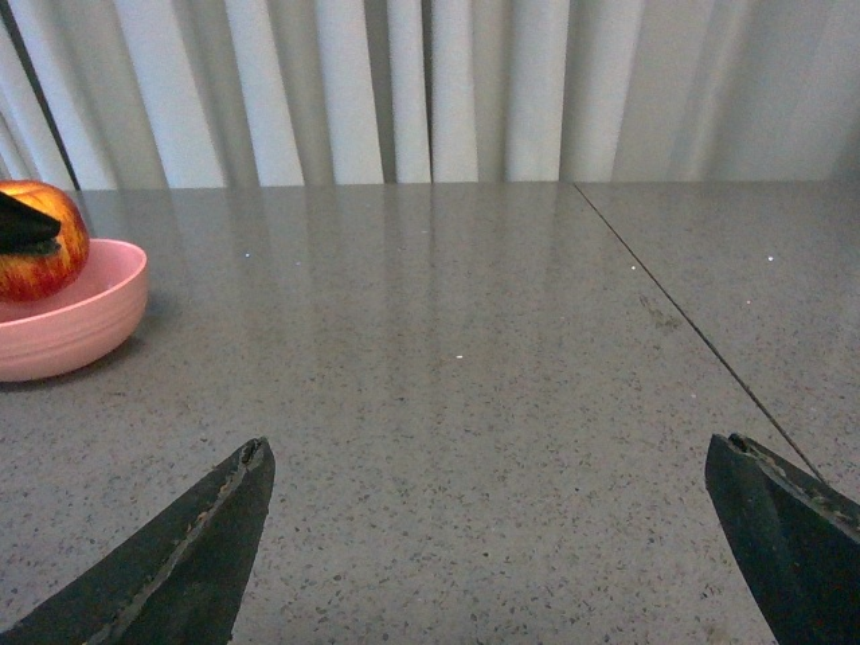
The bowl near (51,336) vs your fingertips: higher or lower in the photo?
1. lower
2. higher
2. higher
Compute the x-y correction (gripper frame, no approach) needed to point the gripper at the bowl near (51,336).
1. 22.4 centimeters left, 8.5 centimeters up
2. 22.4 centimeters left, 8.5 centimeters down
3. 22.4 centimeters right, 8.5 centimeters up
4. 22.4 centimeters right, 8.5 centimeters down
2. 22.4 centimeters left, 8.5 centimeters down
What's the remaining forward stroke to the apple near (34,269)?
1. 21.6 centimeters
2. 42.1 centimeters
1. 21.6 centimeters
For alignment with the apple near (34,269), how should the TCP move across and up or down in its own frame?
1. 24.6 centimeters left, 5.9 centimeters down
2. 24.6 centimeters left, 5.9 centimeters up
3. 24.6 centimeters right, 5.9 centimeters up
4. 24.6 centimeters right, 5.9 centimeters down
1. 24.6 centimeters left, 5.9 centimeters down
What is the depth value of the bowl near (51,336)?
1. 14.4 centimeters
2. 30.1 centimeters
2. 30.1 centimeters
